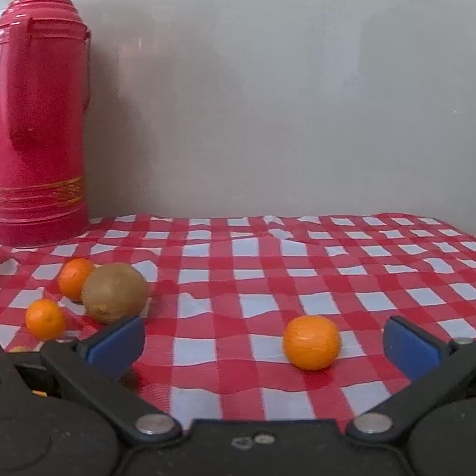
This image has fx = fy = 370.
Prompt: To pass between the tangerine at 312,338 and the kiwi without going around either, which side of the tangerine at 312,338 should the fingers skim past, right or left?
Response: left

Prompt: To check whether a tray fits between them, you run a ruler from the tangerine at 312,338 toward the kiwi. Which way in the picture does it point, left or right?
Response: left

